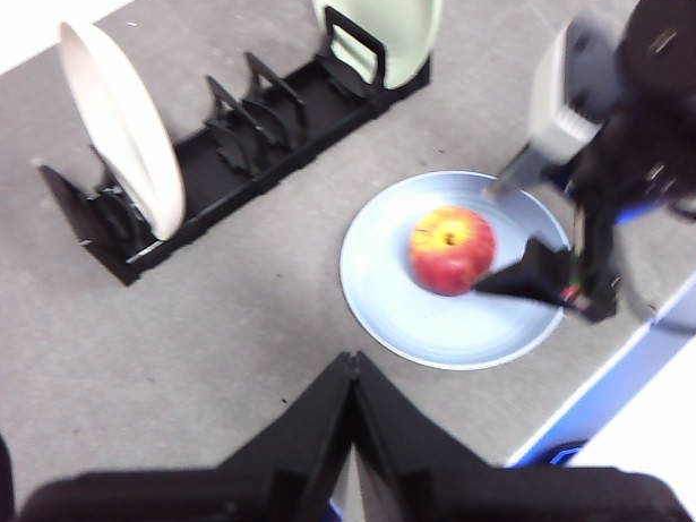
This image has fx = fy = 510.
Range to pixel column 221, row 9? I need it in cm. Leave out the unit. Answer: 72.0
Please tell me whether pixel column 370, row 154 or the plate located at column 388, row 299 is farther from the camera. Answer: pixel column 370, row 154
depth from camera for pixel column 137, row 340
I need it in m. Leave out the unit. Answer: 0.481
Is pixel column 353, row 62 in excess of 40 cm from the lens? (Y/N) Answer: Y.
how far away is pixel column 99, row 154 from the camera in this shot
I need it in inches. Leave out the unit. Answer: 20.0
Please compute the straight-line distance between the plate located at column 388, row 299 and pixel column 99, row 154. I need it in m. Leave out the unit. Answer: 0.315
